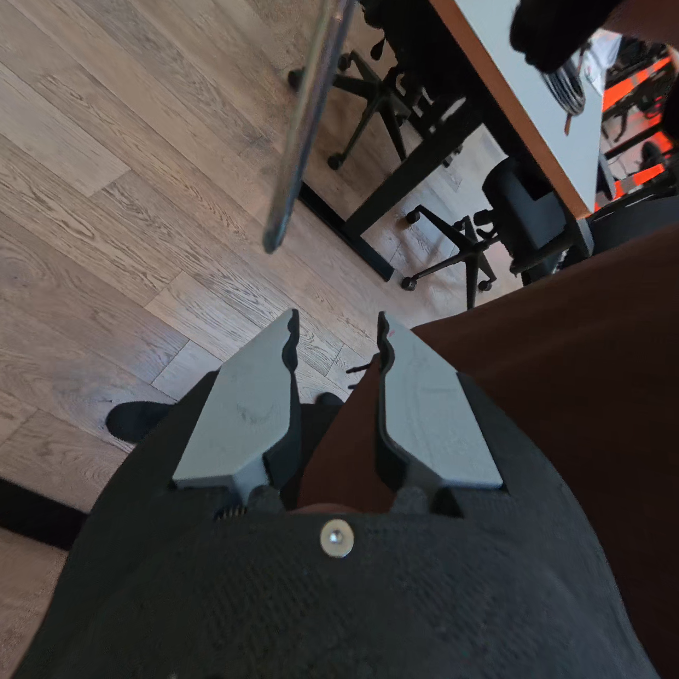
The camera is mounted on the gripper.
Query: What depth does the camera see the point at (641,446) at?
A) 6.2 cm
B) 11.5 cm
Result: B) 11.5 cm
Query: Please estimate how far the point at (402,299) lies from the point at (452,203).
A) 148.1 cm
B) 26.0 cm
C) 83.0 cm
D) 46.5 cm
Result: C) 83.0 cm
Query: In this picture, how far from the camera is the point at (562,227)?
A) 109.7 cm
B) 49.9 cm
C) 22.7 cm
D) 241.0 cm
Result: A) 109.7 cm
